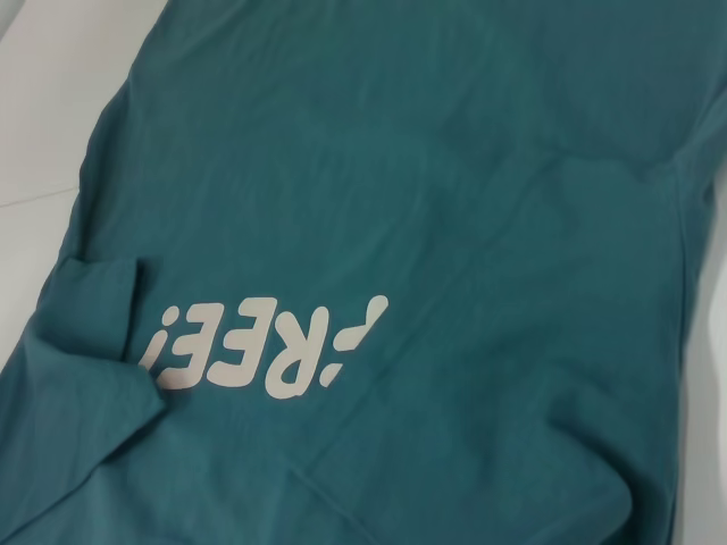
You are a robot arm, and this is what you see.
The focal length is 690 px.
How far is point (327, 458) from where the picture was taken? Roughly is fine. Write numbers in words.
three hundred eleven millimetres

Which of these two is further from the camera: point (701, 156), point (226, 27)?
point (226, 27)

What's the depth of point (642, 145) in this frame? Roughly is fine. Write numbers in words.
three hundred ten millimetres

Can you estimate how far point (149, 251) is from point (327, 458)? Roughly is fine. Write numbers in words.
two hundred thirty-nine millimetres

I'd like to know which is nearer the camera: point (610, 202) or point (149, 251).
point (610, 202)

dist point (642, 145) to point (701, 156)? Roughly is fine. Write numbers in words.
thirty-three millimetres

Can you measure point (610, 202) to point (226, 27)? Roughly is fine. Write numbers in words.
four hundred twenty millimetres

